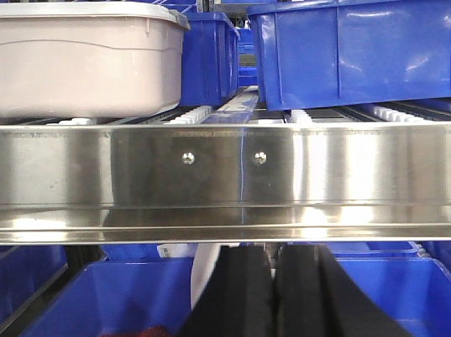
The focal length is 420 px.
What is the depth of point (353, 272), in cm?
83.2
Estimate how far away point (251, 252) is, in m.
0.107
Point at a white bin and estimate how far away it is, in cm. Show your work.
Location: (85, 61)
Opposite edges: (94, 2), (94, 117)
Size in the image = 117 - 2 = 115 px
Real size ≈ 15.6 cm
Depth = focal length · real size / size in the image = 420 · 15.6 / 115 = 57.0 cm
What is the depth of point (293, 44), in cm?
67.4
